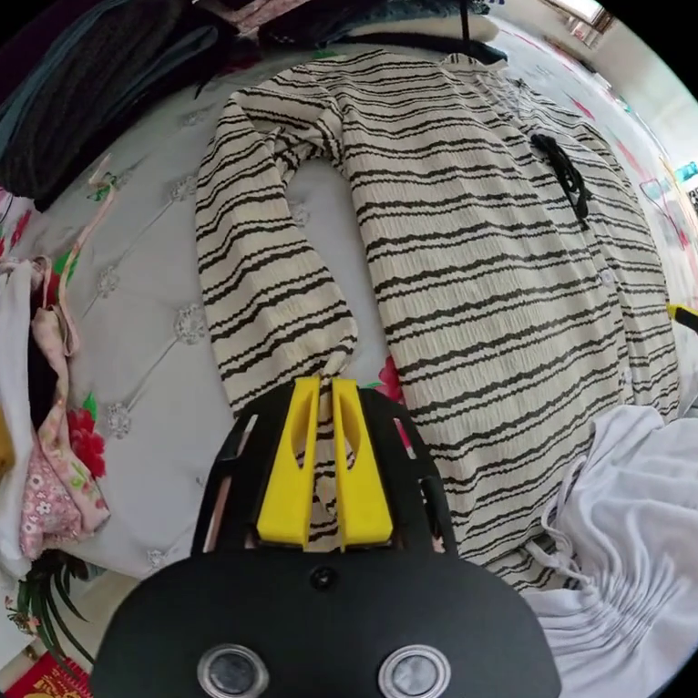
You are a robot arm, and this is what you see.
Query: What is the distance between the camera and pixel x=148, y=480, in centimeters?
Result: 17.0 cm
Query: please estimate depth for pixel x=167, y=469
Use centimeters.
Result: 17.4 cm
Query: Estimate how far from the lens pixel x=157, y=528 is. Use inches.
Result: 6.4 in
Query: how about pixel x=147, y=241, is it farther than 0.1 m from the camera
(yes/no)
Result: yes
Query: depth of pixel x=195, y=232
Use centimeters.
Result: 20.4 cm
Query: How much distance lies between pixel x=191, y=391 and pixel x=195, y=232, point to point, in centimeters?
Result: 14.8 cm
